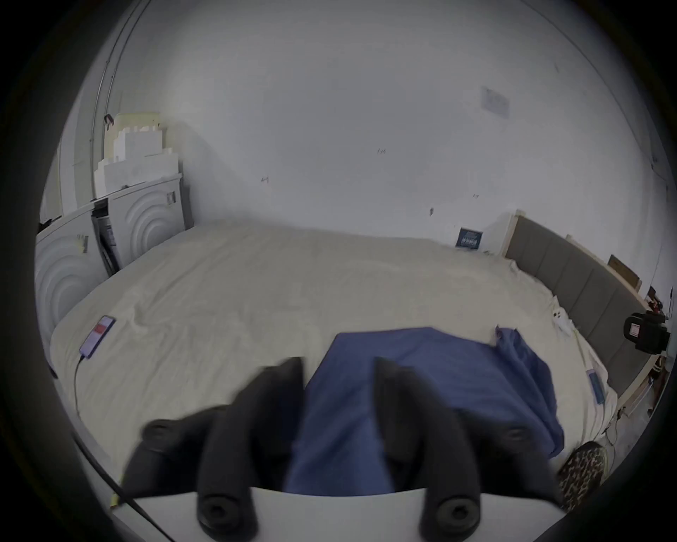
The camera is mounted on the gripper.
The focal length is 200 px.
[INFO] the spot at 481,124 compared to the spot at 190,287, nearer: The spot at 190,287
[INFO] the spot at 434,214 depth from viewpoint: 1046 mm
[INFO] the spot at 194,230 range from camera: 937 mm
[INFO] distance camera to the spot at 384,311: 521 mm
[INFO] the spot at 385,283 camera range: 641 mm
